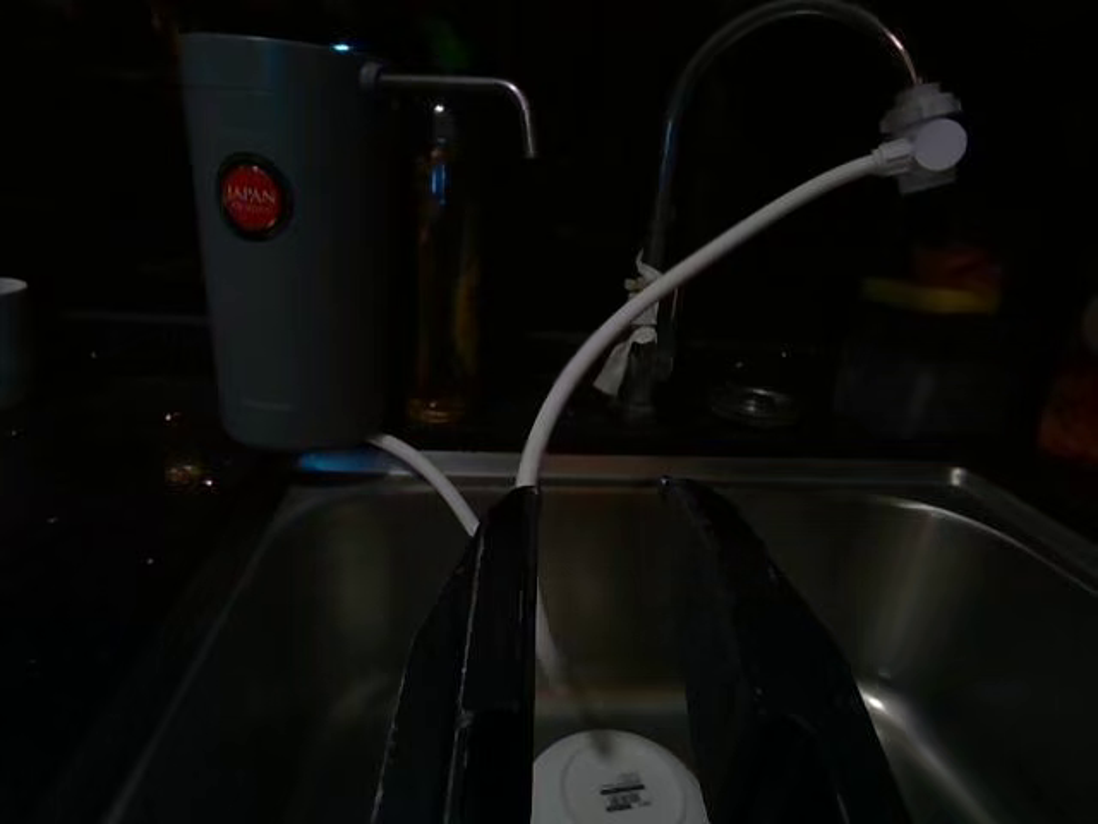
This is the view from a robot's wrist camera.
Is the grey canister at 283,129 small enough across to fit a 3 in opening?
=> No.
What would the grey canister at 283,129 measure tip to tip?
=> Measured end to end, the grey canister at 283,129 is approximately 9.5 in.
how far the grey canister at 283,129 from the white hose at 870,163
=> A string stretched from the grey canister at 283,129 to the white hose at 870,163 would measure 13.5 in.
